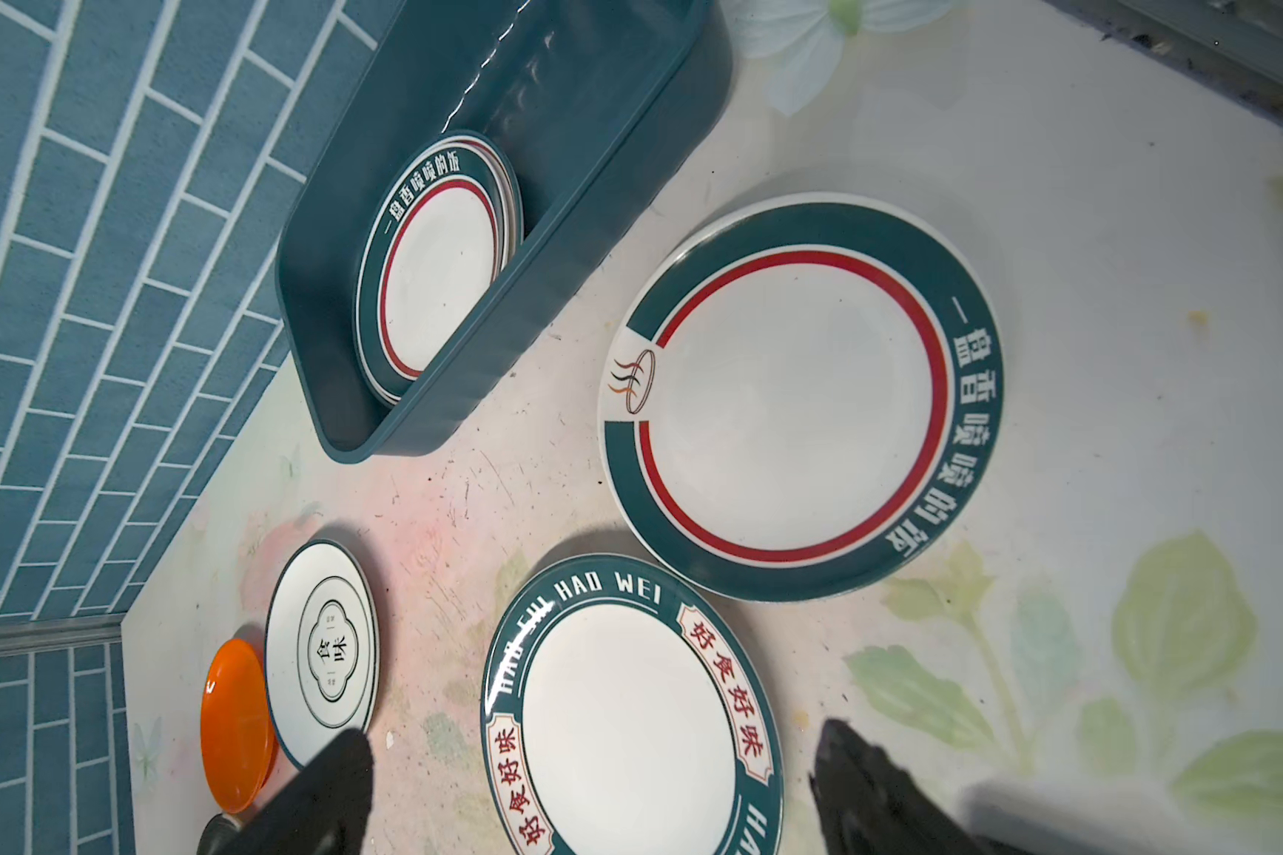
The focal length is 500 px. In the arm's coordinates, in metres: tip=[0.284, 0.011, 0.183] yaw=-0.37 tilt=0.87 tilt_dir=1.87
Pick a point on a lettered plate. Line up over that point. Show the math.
Lettered plate: pixel (624, 707)
Spot straight below the gripper: (802, 636)
Offset right in the picture: about -0.097 m
Offset up in the picture: about -0.043 m
Picture right, in the arm's axes = (cos(yaw), sin(yaw)) = (cos(-0.37), sin(-0.37)) = (0.932, -0.362)
Picture up, in the arm's axes = (-sin(yaw), cos(yaw)) = (0.362, 0.932)
Move = offset right * picture right + offset up * picture up = -0.097 * (0.932, -0.362) + (-0.043) * (0.362, 0.932) = (-0.106, -0.005) m
New position = tip + move = (0.284, 0.011) + (-0.106, -0.005) = (0.178, 0.006) m
Distance to move = sqrt((-0.106)^2 + (-0.005)^2) = 0.106 m
Lined up before moving (within 0.02 m)? 0.106 >= 0.02, so no
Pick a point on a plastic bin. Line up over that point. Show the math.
Plastic bin: pixel (595, 84)
Spot straight below the gripper: (802, 636)
Offset right in the picture: about -0.101 m
Offset up in the picture: about 0.327 m
Picture right, in the arm's axes = (cos(yaw), sin(yaw)) = (cos(-0.37), sin(-0.37)) = (0.932, -0.362)
Picture up, in the arm's axes = (-sin(yaw), cos(yaw)) = (0.362, 0.932)
Move = offset right * picture right + offset up * picture up = -0.101 * (0.932, -0.362) + 0.327 * (0.362, 0.932) = (0.024, 0.341) m
New position = tip + move = (0.284, 0.011) + (0.024, 0.341) = (0.308, 0.352) m
Distance to move = sqrt(0.024^2 + 0.341^2) = 0.342 m
Lined up before moving (within 0.02 m)? 0.342 >= 0.02, so no
